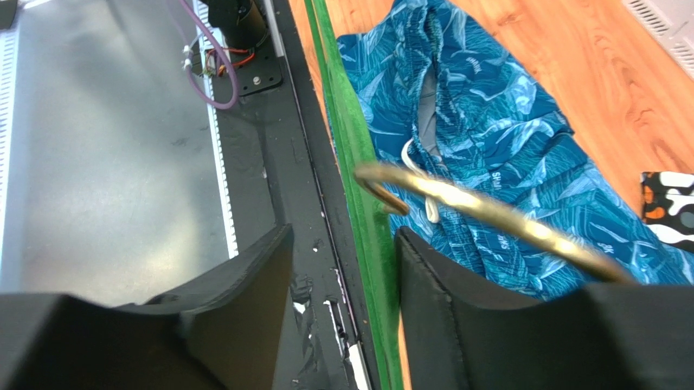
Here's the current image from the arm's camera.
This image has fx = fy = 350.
depth from camera for the spot at pixel (276, 18)
Tell me briefly.
Roughly 54.9cm from the viewpoint.
Any idea how far the spot at pixel (42, 222) is from the spot at pixel (276, 18)? Answer in a sentence.
That's roughly 46.2cm.
Work out how far the spot at pixel (210, 163) is from the camera's viewpoint. Answer in a sentence.
It's 48.3cm away.
